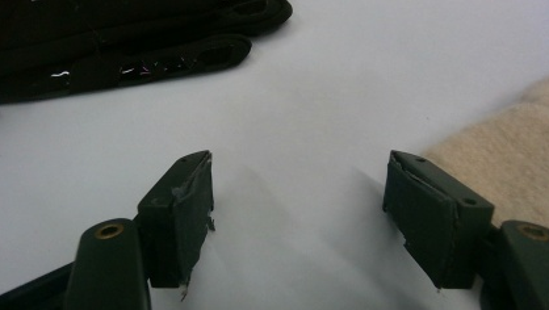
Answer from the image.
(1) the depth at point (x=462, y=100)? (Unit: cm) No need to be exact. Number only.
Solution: 13
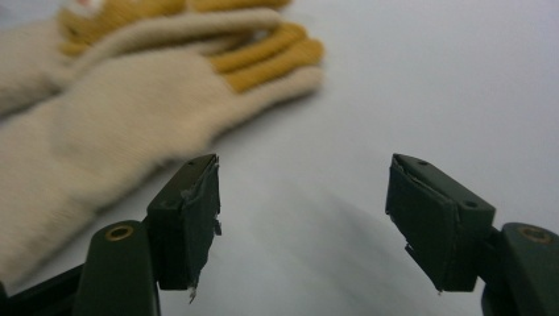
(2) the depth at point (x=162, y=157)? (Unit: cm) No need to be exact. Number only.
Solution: 13
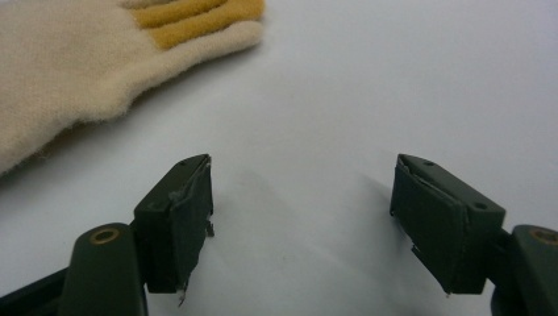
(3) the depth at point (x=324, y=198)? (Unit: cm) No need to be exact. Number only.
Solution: 11
